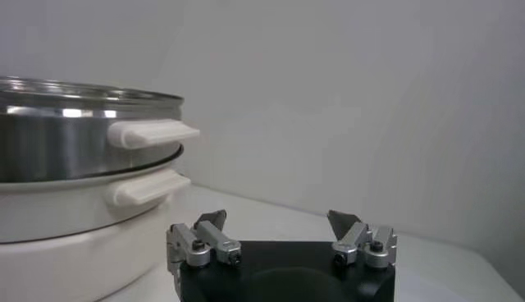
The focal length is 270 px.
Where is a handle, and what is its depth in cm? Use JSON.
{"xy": [132, 134], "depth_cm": 24.3}
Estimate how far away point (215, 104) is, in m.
0.617
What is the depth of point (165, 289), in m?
0.323
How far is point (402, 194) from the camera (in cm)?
52.6
